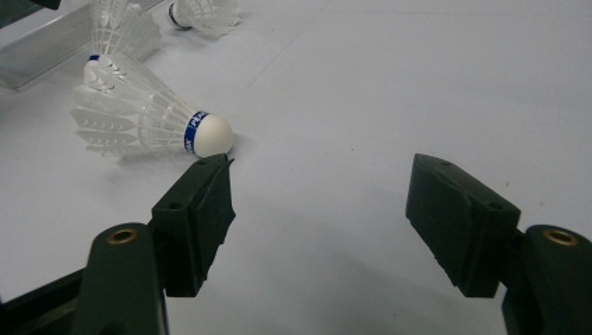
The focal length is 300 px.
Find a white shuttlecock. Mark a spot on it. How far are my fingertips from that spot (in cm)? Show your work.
Where the fingertips would meet: pixel (319, 190), depth ~ 11.2 cm
White shuttlecock: pixel (205, 16), depth ~ 31.4 cm
Forward = object depth - fingertip depth = 31.4 - 11.2 = 20.2 cm
Right of the fingertips ~ -10.2 cm
Down from the fingertips ~ -16.7 cm
Total distance = sqrt(forward**2 + right**2 + down**2) = sqrt(20.2**2 + (-10.2)**2 + (-16.7)**2) = 28.1 cm
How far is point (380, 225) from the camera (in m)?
0.135
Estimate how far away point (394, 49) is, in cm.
23.1
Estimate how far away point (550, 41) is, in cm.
20.5
